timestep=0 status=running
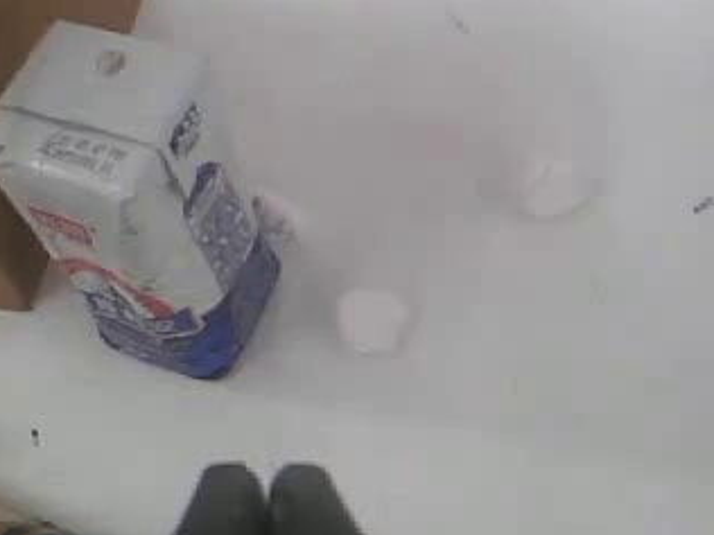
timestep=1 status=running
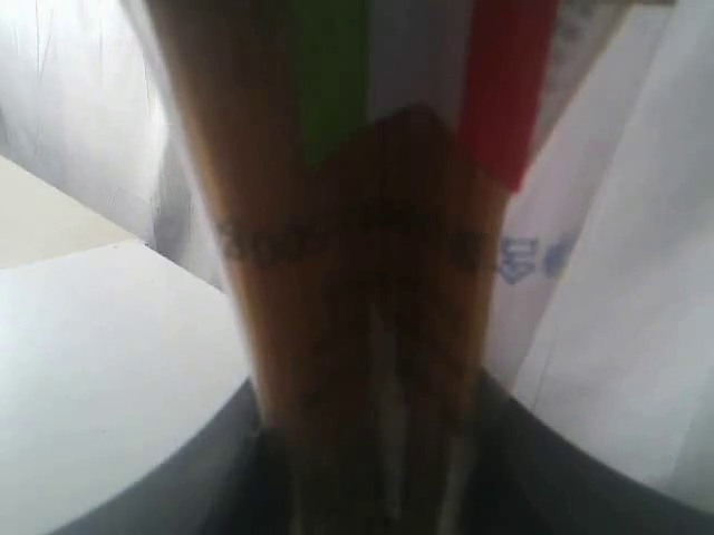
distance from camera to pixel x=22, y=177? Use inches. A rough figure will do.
55
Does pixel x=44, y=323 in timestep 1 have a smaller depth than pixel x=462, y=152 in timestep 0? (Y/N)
N
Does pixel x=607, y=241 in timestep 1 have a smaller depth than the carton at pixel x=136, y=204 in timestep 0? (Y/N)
N
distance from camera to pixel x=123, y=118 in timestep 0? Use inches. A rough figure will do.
10
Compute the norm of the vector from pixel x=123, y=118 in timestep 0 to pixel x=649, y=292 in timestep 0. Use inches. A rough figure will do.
6
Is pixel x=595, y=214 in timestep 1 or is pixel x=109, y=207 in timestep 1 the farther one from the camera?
pixel x=109, y=207 in timestep 1
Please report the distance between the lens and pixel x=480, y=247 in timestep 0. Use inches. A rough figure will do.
13
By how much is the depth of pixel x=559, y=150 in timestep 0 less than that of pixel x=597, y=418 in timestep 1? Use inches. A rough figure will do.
12
